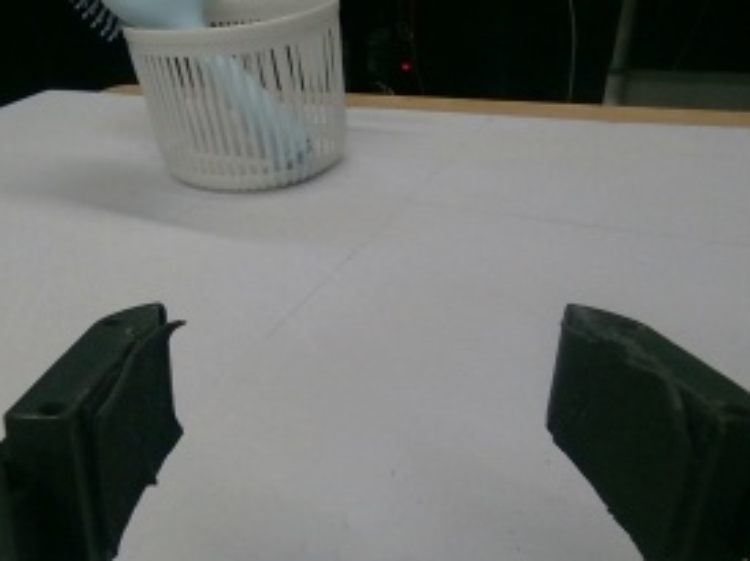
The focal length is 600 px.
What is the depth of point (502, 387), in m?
0.201
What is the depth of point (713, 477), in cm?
6.9
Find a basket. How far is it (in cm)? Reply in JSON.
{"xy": [239, 77], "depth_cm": 31.4}
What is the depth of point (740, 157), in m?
0.317
